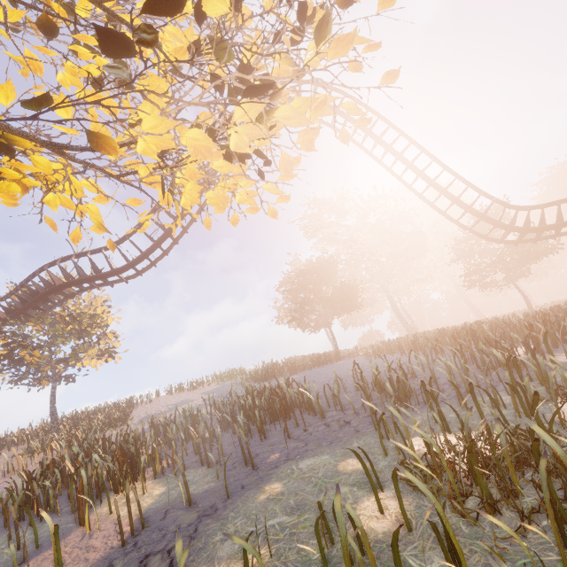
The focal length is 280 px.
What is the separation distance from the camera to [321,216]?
151 feet

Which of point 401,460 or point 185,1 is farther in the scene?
point 401,460

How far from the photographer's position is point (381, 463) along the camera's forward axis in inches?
204

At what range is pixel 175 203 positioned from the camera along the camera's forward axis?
557 cm

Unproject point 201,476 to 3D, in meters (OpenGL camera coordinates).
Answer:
(-2.05, -4.81, -7.08)

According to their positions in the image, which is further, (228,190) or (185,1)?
(228,190)

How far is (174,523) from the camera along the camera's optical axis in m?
5.19

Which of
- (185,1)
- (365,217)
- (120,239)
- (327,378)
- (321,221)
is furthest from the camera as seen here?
(321,221)

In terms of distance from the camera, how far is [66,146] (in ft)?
11.7

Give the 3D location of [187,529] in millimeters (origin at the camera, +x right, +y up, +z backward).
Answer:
(-1646, -4211, -4855)

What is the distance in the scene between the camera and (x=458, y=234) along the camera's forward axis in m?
47.8

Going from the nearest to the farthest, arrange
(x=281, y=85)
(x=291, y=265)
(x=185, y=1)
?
1. (x=185, y=1)
2. (x=281, y=85)
3. (x=291, y=265)

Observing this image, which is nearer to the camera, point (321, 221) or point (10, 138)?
point (10, 138)

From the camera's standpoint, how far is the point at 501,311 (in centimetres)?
7425

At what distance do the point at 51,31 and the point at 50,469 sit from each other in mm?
11121

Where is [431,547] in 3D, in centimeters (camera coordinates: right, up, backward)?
(164, -292, -313)

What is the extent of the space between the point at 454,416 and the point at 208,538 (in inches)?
211

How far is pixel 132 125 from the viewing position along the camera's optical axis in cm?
661

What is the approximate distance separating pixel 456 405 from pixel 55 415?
23.9 meters

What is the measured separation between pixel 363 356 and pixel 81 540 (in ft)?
78.6

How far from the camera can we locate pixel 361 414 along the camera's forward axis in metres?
8.14

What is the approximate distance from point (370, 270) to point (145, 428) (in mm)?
35442

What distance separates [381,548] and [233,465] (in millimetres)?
4795
